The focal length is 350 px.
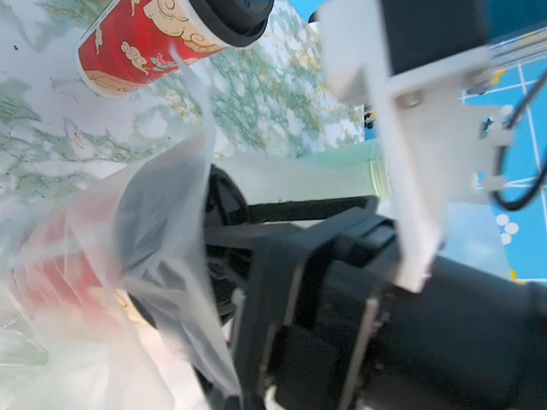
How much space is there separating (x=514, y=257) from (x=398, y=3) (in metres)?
0.757

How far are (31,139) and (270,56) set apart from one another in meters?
0.417

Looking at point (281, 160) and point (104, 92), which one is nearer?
point (104, 92)

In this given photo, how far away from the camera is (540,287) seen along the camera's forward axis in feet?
0.411

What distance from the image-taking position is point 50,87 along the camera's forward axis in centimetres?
29.5

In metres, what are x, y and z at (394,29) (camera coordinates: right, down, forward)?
(0.034, -0.047, 0.108)

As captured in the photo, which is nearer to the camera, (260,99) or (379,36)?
(379,36)

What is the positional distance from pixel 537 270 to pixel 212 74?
2.165 ft

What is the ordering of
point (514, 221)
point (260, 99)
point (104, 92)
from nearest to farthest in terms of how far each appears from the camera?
point (104, 92), point (260, 99), point (514, 221)

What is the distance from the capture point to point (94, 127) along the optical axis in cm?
32.5

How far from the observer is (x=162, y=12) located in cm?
24.2

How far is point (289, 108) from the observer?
0.632 m

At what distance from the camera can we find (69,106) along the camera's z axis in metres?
0.307

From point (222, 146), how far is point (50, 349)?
11.82 inches

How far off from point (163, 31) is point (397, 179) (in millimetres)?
212

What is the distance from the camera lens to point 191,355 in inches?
5.09

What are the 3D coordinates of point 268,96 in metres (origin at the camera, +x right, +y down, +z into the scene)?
(-0.012, -0.165, 0.581)

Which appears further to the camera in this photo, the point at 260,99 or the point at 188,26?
the point at 260,99

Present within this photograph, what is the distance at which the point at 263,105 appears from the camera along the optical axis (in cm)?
56.7

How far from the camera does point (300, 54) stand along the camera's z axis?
69.4 centimetres

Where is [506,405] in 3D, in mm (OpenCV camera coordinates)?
(61, 50, 101)

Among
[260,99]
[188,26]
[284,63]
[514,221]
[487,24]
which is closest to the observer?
[487,24]

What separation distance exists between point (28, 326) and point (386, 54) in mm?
298
